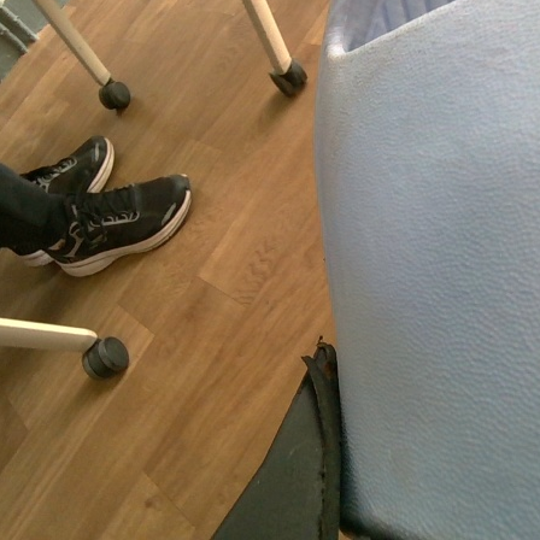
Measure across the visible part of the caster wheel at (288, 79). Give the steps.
Real span ≈ 4.8 cm
Endpoints: (277, 87), (303, 70)
Span in the image = sqrt((303 - 277)^2 + (87 - 70)^2) = 31 px
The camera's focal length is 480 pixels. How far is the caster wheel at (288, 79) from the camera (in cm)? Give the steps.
Distance from the camera = focal length * real span / span in the image = 480 * 4.8 / 31 = 74.3 cm
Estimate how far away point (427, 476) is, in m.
0.063
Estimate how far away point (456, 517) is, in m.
0.060
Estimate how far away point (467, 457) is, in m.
0.061
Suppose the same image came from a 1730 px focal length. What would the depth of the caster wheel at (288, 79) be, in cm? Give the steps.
Distance from the camera = focal length * real span / span in the image = 1730 * 4.8 / 31 = 267.9 cm
